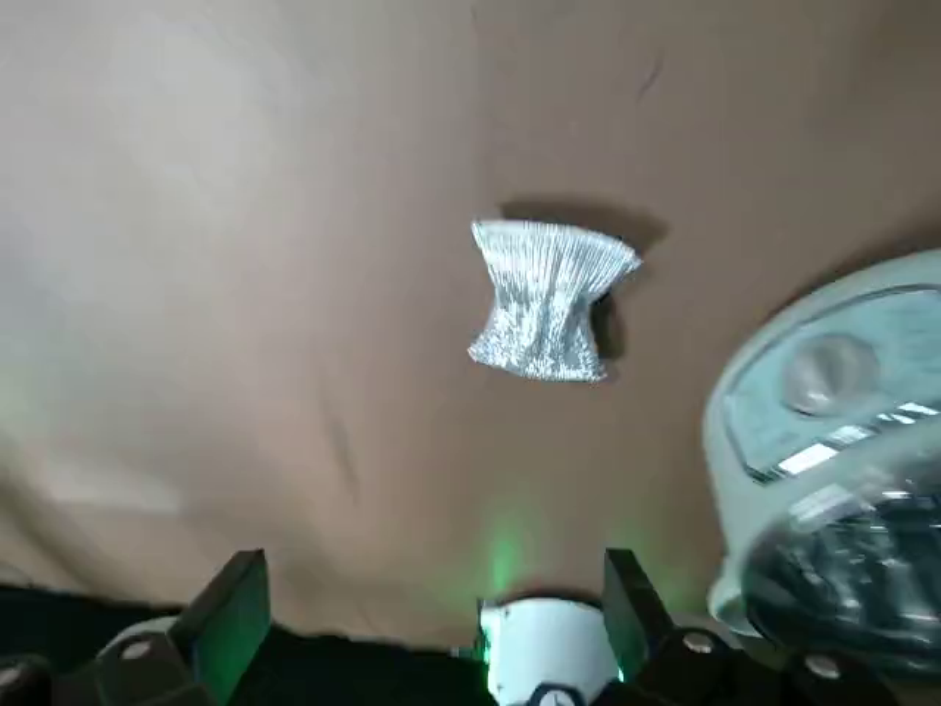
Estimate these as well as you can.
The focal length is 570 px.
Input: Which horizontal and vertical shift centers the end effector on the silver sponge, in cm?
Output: 5.2 cm to the right / 8.4 cm up
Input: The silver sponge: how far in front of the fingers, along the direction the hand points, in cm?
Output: Approximately 17.7 cm
